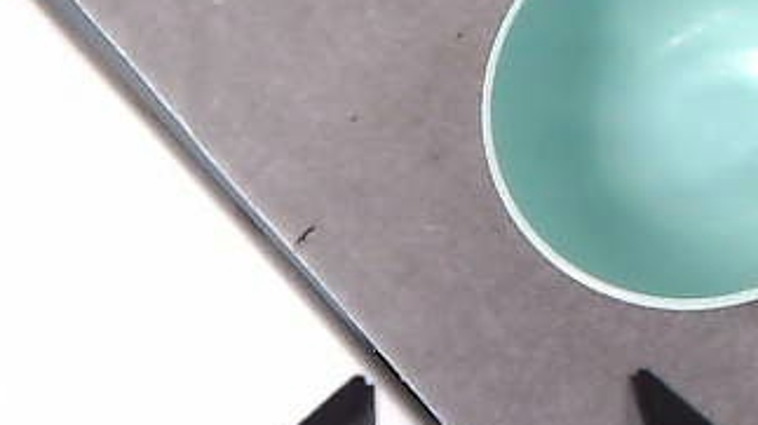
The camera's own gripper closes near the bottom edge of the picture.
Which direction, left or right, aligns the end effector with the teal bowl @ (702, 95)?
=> In this image, the teal bowl sits on the gripper's right.
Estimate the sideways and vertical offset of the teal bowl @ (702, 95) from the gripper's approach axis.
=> The alignment correction needed for the teal bowl @ (702, 95) in the tool frame is 6.6 cm to the right and 3.2 cm down.
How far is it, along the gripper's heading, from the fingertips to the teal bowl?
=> Counting only the direction the gripper points, the teal bowl is ahead of the jaw tips by 22.0 cm.
